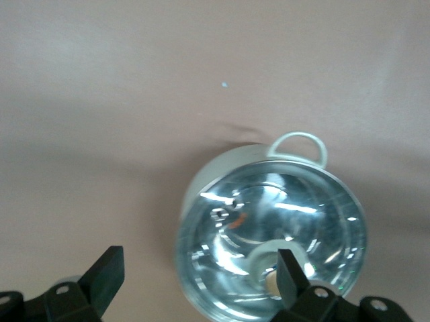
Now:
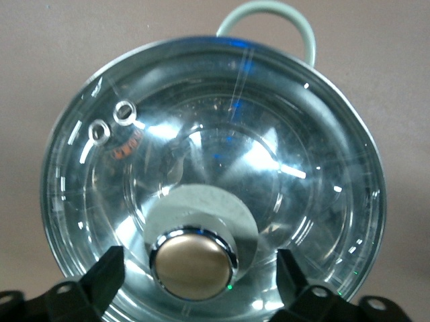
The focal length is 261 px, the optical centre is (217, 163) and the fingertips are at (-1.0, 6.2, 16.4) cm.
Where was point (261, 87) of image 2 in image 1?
[292, 173]
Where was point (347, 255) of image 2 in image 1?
[346, 261]
